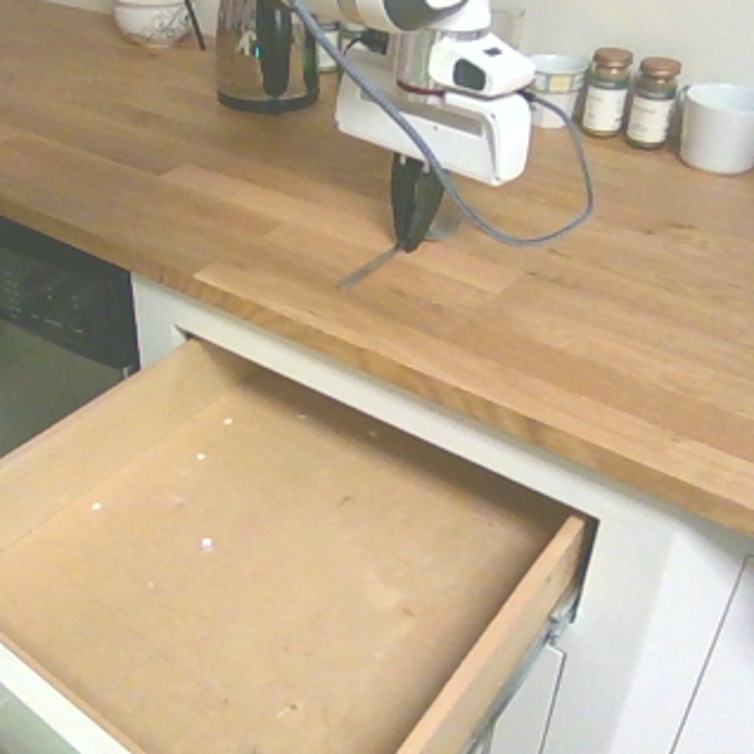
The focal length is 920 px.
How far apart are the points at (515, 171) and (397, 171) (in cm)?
12.5
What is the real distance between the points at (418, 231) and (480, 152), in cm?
11.4
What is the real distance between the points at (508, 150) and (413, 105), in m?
0.106
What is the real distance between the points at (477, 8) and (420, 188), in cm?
17.1
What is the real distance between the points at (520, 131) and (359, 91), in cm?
17.0
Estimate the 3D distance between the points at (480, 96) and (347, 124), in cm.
16.3
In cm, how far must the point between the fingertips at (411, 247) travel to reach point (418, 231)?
3.0
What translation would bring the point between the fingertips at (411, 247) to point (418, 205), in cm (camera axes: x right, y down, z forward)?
0.1, -3.8, -3.8
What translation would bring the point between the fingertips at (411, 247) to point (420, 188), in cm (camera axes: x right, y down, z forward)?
0.1, -5.2, -4.7
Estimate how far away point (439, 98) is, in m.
0.808
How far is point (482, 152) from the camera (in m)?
0.796
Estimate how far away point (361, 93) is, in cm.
87.8
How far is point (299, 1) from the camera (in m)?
0.749
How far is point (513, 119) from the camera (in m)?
0.773
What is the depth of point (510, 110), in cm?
77.1
